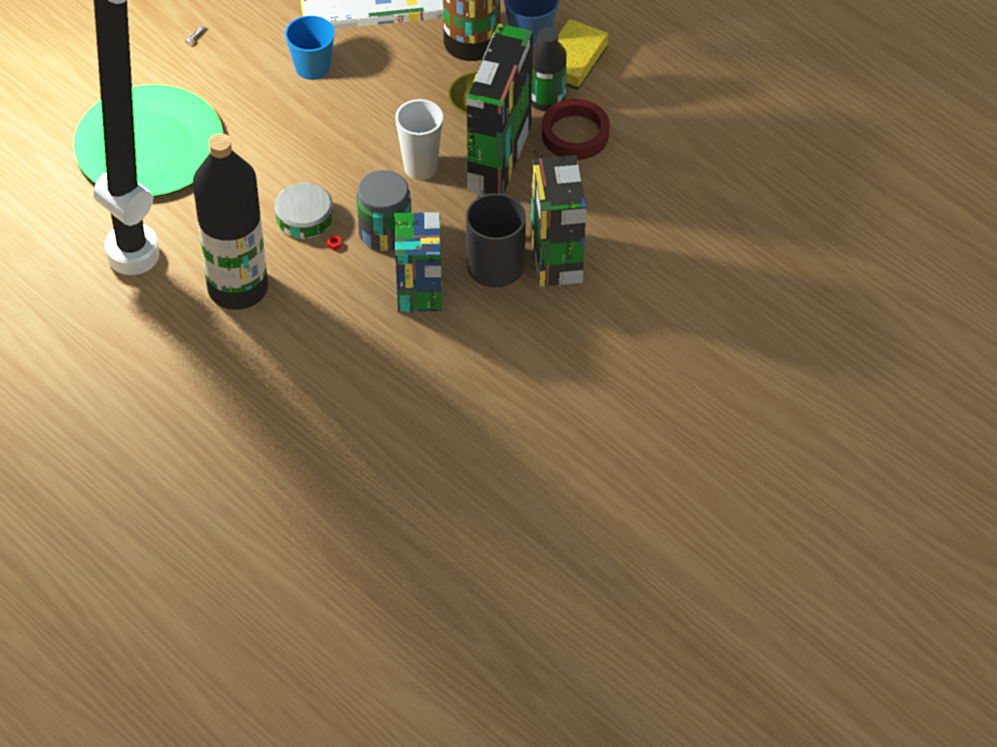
(1) What's the distance from my viewpoint to the cup at 420,137?
(A) 0.8 m
(B) 8.2 m
(C) 3.8 m
(D) 1.7 m
Solution: C
(2) What is the direct line distance between the plate at 160,137 and the cup at 420,137?
(A) 1.0 m
(B) 0.6 m
(C) 0.3 m
(D) 0.4 m
Solution: D
(3) How far does the camera sit from the plate at 160,137?
(A) 0.5 m
(B) 1.0 m
(C) 1.9 m
(D) 3.9 m
Solution: D
(4) Work out how far the bottle at 230,227 is from the camera's viewpoint.
(A) 3.5 m
(B) 1.7 m
(C) 0.8 m
(D) 0.4 m
Solution: A
(5) Camera-to-can at 304,210 range?
(A) 3.8 m
(B) 7.9 m
(C) 5.5 m
(D) 2.6 m
Solution: A
(6) What's the depth of point 690,576 in this frame?
(A) 9.2 m
(B) 2.1 m
(C) 3.4 m
(D) 5.6 m
Solution: C
